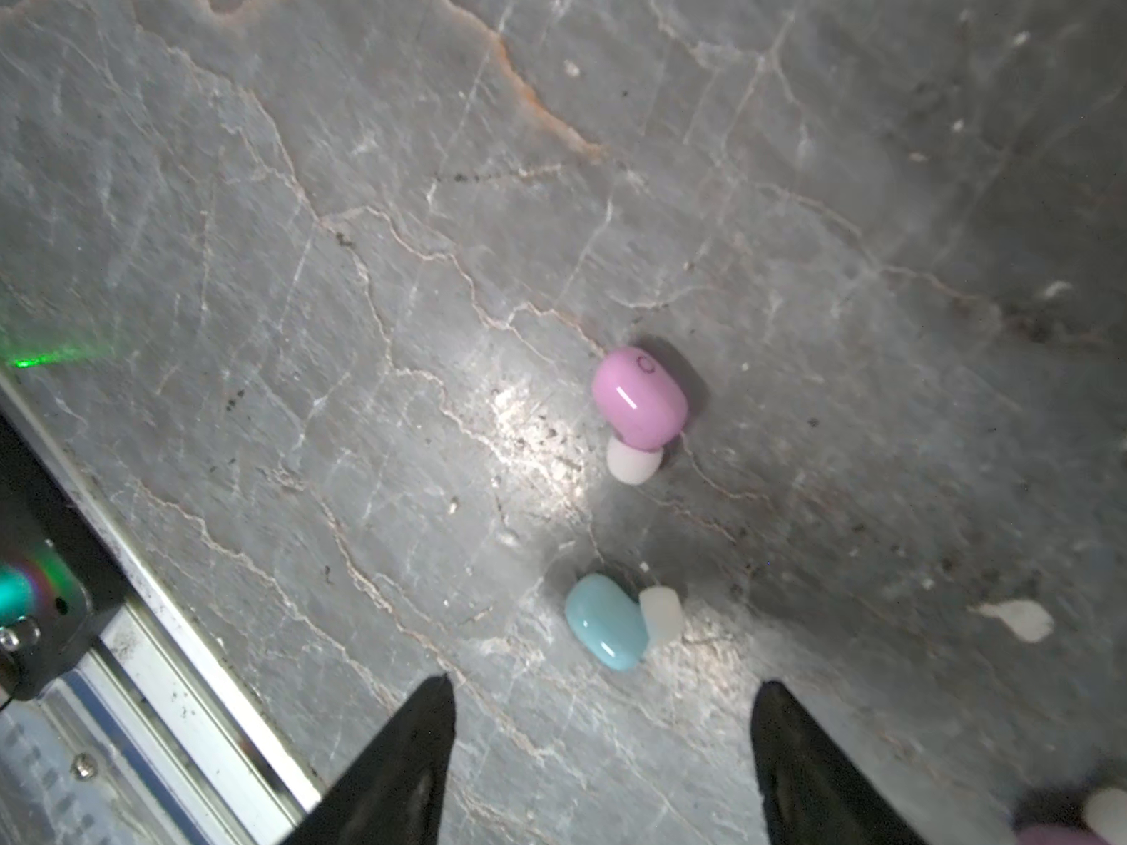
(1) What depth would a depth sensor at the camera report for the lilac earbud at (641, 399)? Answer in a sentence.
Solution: The depth is 9.5 centimetres.
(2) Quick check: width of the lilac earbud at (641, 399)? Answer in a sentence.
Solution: My estimate is 1.7 centimetres.
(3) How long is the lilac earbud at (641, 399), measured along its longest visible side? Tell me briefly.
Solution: Looks like 2.5 centimetres.
